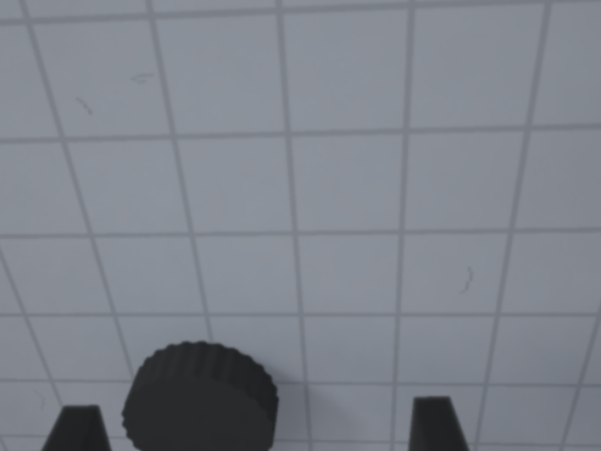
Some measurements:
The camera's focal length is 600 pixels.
Query: Please tell me the depth of the spot at pixel (599, 241) as seen from the camera. Round it.
Result: 15 centimeters.
Query: Less than 7.4 centimeters from the camera: is that where the cap near (201, 410) is? (yes/no)
Result: No.
Query: How far is the cap near (201, 410) away from the spot at pixel (387, 57)? Round it.
Result: 11 centimeters.
Query: Can you tell me whether the spot at pixel (387, 57) or the spot at pixel (159, 207) is closer to the camera?
Result: The spot at pixel (387, 57).
Query: Can you tell how far the spot at pixel (196, 277) is from the camera? Round it.
Result: 17 centimeters.
